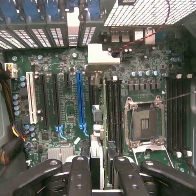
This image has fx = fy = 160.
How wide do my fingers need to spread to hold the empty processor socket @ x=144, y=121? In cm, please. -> 4.8 cm
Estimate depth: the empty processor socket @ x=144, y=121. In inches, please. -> 11.6 in
